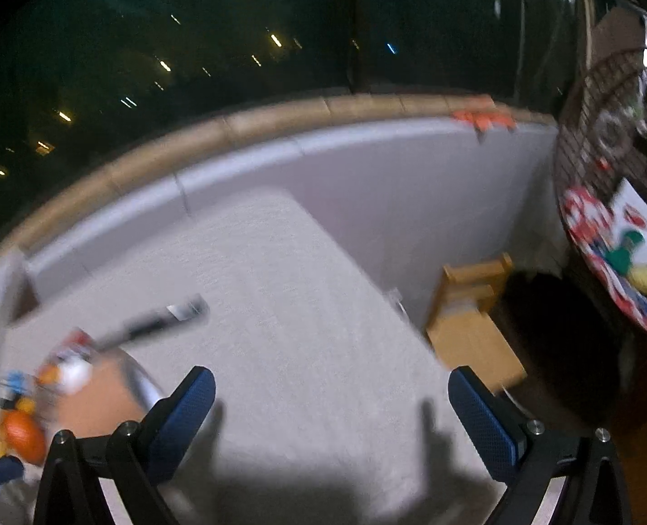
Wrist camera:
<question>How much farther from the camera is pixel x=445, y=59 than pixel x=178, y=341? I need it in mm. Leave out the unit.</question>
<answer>380</answer>
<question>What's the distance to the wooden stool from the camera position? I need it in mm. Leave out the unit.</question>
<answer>846</answer>
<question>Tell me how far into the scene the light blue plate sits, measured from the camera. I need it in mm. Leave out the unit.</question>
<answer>light blue plate not visible</answer>
